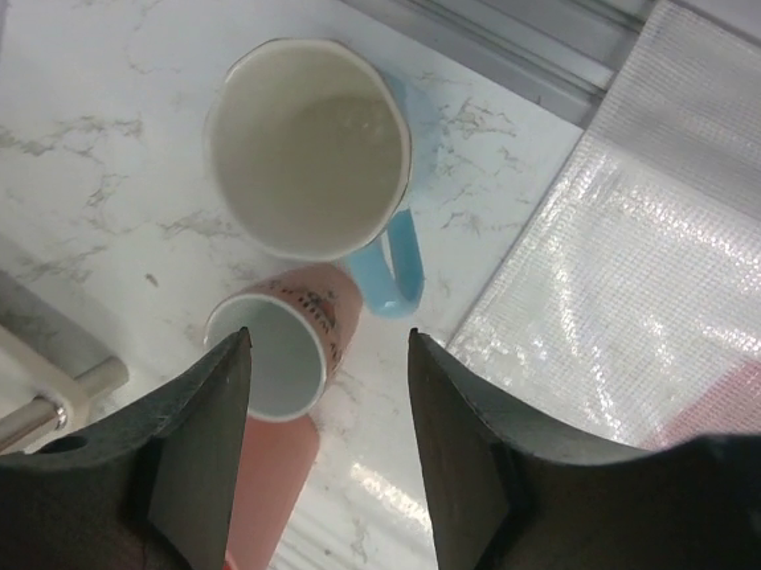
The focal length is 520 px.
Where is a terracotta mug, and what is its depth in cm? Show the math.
Location: (301, 315)
Opposite edges: (261, 282), (325, 387)
Size in the image = sqrt((325 - 261)^2 + (387 - 282)^2) = 123 px
Real size: about 5.9 cm
Depth = focal length * real size / size in the image = 520 * 5.9 / 123 = 24.9 cm
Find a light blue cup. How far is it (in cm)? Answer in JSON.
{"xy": [289, 173], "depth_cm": 23.5}
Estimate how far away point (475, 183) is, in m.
0.28
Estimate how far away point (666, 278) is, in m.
0.26
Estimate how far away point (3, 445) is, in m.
0.32
